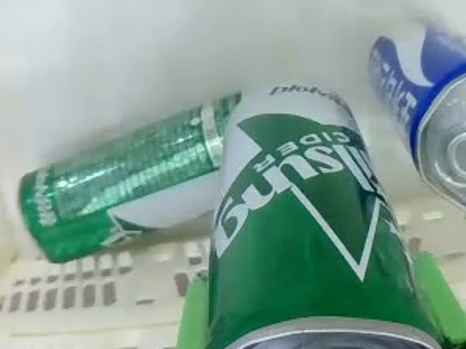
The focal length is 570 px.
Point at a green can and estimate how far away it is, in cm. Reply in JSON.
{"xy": [147, 181], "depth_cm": 26.9}
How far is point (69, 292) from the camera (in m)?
0.27
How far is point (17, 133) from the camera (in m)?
0.30
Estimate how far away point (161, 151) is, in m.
0.27
